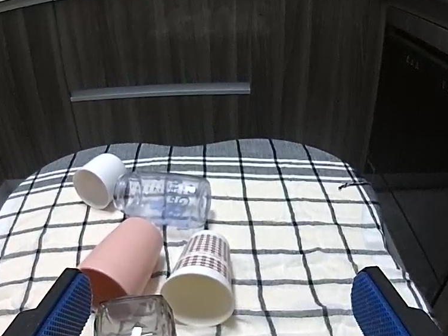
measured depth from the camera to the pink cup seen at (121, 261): 349 millimetres.
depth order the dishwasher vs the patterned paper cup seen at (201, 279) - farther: The dishwasher.
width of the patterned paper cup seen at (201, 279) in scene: 64 millimetres.
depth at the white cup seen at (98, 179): 491 millimetres.
